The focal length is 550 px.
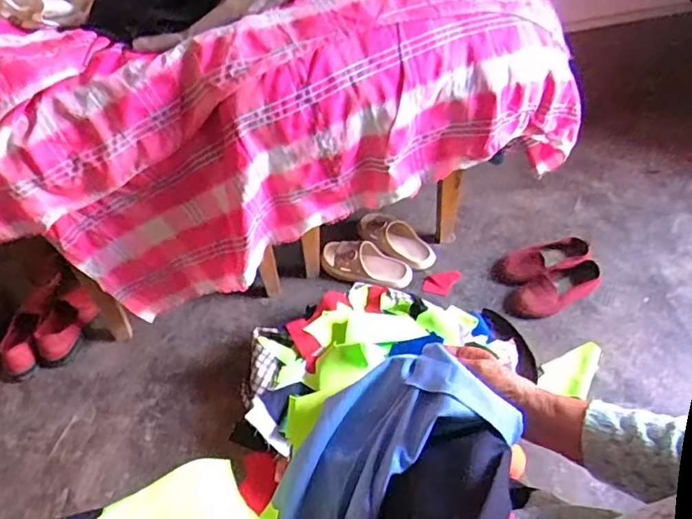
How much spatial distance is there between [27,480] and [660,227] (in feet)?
4.99

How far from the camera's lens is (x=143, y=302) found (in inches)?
44.36

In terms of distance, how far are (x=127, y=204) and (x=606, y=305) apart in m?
1.02

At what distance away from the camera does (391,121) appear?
0.90 metres

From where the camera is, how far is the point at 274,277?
1247mm

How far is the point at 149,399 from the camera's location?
110.9 centimetres

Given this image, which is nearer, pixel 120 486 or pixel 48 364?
pixel 120 486

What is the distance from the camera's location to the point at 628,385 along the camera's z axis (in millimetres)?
1099

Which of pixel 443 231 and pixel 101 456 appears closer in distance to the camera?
pixel 101 456

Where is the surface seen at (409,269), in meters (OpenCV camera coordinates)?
(0.149, 0.024, 1.285)

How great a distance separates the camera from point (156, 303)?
3.726ft

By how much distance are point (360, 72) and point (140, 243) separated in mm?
521

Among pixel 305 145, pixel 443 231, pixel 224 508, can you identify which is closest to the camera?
pixel 224 508

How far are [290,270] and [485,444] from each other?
84.4 cm

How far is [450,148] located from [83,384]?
34.81 inches

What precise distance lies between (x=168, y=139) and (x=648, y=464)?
0.79 meters

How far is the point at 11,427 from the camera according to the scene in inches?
42.63

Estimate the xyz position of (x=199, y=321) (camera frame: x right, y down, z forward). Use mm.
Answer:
(-331, 139, 1229)

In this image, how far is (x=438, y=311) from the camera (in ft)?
3.68

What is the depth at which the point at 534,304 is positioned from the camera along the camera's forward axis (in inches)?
47.58

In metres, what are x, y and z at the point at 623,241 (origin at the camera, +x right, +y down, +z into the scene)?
(0.689, -0.045, 1.357)

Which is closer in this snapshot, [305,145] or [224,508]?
[224,508]

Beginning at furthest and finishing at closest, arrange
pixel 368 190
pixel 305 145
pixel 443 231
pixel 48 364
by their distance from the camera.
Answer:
pixel 443 231
pixel 48 364
pixel 368 190
pixel 305 145
